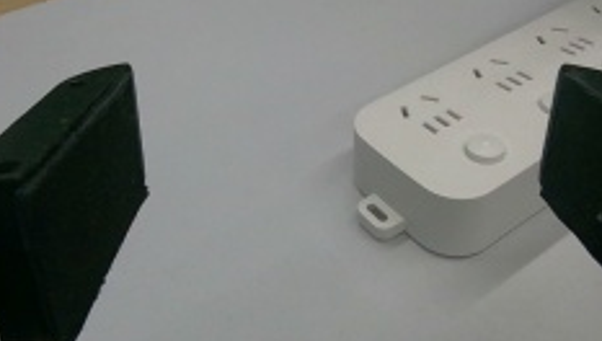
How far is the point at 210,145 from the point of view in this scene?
28.2 centimetres

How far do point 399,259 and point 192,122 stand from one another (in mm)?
137

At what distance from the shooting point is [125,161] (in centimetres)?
10.1

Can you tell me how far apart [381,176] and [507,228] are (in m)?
0.052

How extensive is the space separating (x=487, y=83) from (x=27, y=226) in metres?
0.210

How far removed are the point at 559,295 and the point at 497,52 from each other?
115mm

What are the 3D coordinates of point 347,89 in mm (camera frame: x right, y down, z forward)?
(25, -45, 304)

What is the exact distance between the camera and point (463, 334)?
0.630ft

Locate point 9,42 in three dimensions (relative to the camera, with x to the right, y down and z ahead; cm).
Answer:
(-20.7, -9.1, 39.1)

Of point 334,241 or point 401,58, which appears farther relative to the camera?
point 401,58

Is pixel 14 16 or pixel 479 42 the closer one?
pixel 479 42

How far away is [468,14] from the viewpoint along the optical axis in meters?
0.352

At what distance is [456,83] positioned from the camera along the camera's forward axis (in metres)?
0.243

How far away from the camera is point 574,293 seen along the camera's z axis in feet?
0.650

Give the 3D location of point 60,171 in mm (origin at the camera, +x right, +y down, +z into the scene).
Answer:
(-33, 0, 78)

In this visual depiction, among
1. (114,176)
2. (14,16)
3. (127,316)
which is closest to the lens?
(114,176)

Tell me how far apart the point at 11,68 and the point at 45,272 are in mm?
337

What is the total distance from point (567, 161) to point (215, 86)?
245 mm

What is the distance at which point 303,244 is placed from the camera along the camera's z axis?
0.751 feet

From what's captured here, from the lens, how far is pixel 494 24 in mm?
338

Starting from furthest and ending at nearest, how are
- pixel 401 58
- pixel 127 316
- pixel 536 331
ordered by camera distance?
pixel 401 58 > pixel 127 316 > pixel 536 331

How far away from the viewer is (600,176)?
9.2cm

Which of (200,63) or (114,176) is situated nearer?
(114,176)
